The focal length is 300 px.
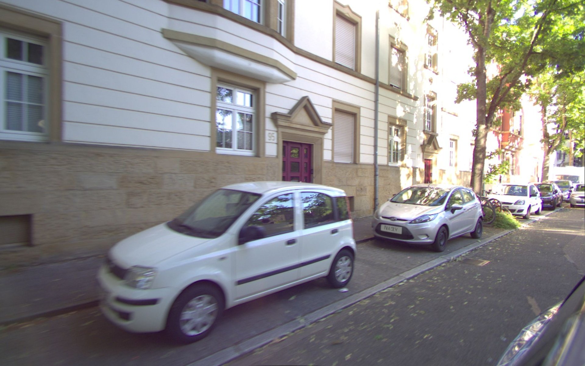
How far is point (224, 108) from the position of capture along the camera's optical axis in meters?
7.49

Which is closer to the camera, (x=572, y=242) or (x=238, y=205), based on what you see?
(x=238, y=205)

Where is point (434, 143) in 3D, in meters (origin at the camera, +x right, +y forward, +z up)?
(7.16, 14.90, 1.72)

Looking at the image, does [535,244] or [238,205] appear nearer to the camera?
[238,205]

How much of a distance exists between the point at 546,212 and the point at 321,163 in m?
12.8

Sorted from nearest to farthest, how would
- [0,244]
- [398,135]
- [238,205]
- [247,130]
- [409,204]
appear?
[238,205] < [0,244] < [409,204] < [247,130] < [398,135]

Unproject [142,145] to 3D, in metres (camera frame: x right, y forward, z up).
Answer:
(-2.90, 6.02, 0.66)

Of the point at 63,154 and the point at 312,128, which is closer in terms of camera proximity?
the point at 63,154

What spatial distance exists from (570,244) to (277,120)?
25.4 feet

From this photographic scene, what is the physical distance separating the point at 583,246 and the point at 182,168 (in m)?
9.26

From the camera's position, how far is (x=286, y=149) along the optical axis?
349 inches

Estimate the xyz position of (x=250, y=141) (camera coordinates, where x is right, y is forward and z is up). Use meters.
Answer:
(-1.00, 8.05, 0.98)

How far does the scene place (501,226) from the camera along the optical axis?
1004 centimetres

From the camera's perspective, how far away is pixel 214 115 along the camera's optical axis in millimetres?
7466

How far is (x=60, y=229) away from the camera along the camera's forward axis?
16.6 ft

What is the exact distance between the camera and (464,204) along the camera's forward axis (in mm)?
7633

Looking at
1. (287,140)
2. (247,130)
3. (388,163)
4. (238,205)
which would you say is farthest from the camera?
(388,163)

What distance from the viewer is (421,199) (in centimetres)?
748

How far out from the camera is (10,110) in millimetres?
4946

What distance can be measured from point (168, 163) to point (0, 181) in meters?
2.55

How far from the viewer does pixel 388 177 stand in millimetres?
12064

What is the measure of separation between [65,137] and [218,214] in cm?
357

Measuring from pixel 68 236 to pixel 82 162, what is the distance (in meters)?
1.24
